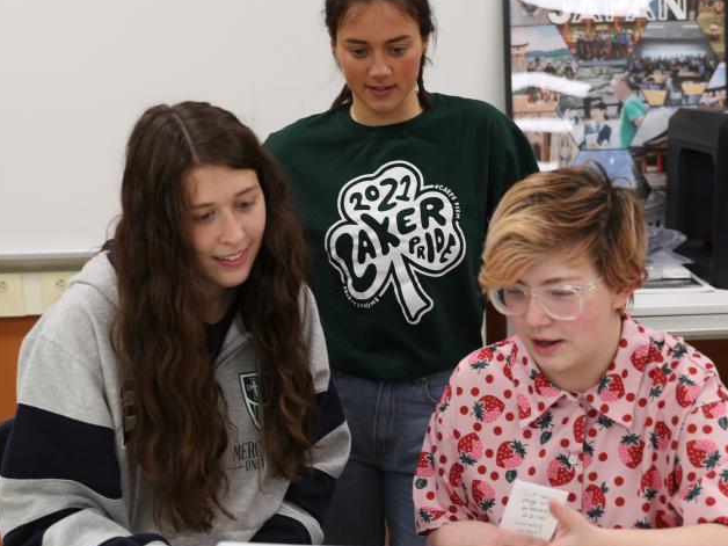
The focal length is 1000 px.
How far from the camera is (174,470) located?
1.35 m

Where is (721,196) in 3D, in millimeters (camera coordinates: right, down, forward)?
(770, -165, 2143)

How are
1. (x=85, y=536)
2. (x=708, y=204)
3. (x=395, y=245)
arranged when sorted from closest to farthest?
(x=85, y=536)
(x=395, y=245)
(x=708, y=204)

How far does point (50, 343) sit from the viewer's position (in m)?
1.30

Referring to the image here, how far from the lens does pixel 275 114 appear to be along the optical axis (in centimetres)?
258

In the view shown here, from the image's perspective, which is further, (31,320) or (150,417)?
(31,320)

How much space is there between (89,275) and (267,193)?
0.89 ft

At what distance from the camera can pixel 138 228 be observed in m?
1.34

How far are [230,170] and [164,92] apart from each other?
4.32ft

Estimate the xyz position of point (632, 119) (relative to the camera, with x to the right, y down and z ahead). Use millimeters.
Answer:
(693, -394, 2579)

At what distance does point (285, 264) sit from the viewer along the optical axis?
4.74 feet

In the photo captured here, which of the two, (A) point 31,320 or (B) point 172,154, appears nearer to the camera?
(B) point 172,154

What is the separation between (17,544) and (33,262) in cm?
140

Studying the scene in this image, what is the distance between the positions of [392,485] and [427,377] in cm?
20

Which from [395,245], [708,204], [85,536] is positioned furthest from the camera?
[708,204]

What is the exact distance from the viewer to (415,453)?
1746 millimetres

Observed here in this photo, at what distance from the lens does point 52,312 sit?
135 centimetres

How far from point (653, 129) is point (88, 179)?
1462 mm

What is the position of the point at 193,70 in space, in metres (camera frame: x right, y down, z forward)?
(-0.43, -0.51, 2.56)

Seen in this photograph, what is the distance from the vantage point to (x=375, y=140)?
5.88ft

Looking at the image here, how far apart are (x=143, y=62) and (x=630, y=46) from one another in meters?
1.24

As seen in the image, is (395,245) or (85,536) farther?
(395,245)

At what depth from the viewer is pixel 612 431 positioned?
126cm
